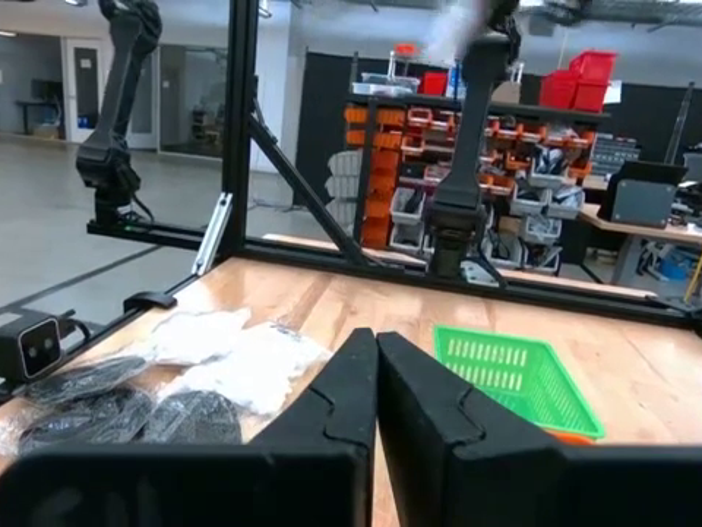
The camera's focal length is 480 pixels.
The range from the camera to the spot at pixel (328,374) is 79 millimetres.
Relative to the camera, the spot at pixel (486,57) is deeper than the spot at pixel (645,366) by 145 millimetres.
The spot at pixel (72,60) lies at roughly 4397 millimetres from the camera.
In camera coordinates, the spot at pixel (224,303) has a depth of 622 millimetres.
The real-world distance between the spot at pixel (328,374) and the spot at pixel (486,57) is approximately 768 millimetres.
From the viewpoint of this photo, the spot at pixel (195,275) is 711 millimetres away.
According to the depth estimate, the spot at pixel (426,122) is 2568 millimetres from the camera.
